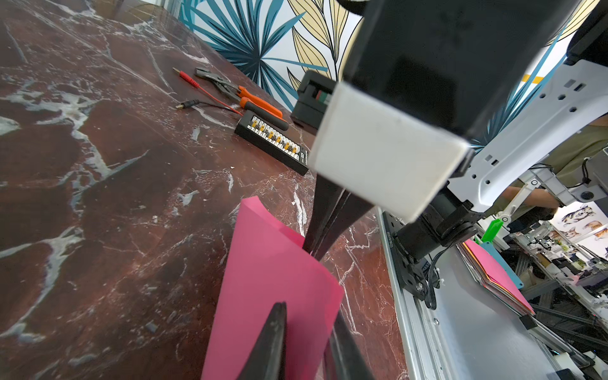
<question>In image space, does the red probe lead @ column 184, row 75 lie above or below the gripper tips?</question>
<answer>In the picture, the red probe lead @ column 184, row 75 is above the gripper tips.</answer>
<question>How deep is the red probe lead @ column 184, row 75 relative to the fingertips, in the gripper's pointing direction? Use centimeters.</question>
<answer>About 35.3 cm along the axis.</answer>
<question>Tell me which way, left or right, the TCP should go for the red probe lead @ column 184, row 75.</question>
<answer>Left, as far as I can tell.</answer>
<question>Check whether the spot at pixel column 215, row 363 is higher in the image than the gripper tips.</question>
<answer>No.</answer>
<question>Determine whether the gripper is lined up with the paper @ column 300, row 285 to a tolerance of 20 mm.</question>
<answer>yes</answer>
